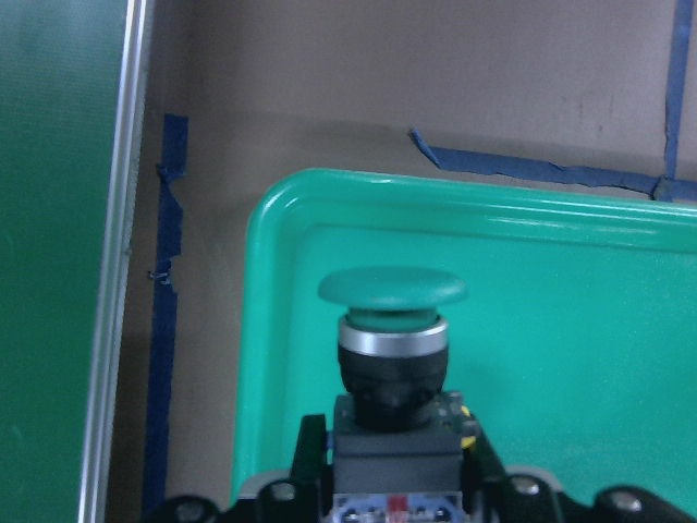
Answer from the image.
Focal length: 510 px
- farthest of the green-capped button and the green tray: The green tray.
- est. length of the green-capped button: 36mm.
